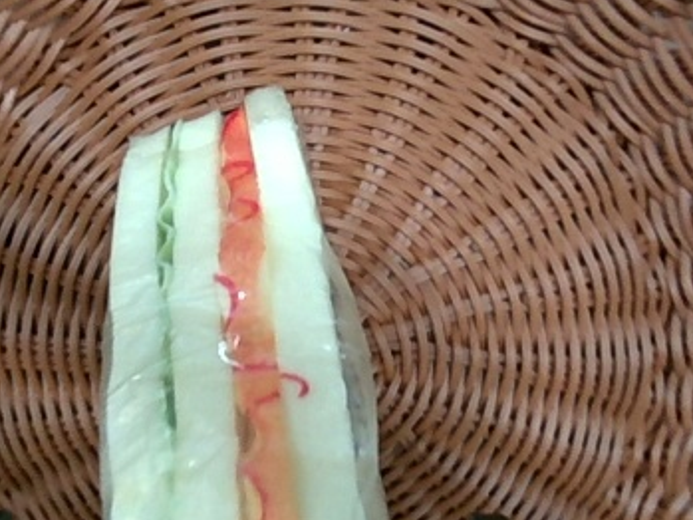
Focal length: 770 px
1. How much more distant from the viewpoint is the spot at pixel (332, 171) than the spot at pixel (219, 370)? No need to be exact. Don't use digits.
Eight centimetres.
2. In this picture, how far from the camera is the triangular pale-bread sandwich at pixel (241, 449)? No need to be exact. Don't use digits.
Fourteen centimetres.
3. If I'm looking through this camera, how far away is the spot at pixel (545, 128)? No need to be exact. Don't use digits.
Twenty-two centimetres.
4. Please report the distance between the lens and the reddish-brown woven wicker basket at pixel (616, 191). No need to be exact. Don't use digits.
Twenty-three centimetres.
5. Tell me the distance from the camera to the spot at pixel (197, 306). No need to be exact. Don't use digits.
Sixteen centimetres.
6. Distance, the triangular pale-bread sandwich at pixel (241, 449) to the reddish-brown woven wicker basket at pixel (616, 191)? No need to be exact. Don't use digits.
Fourteen centimetres.
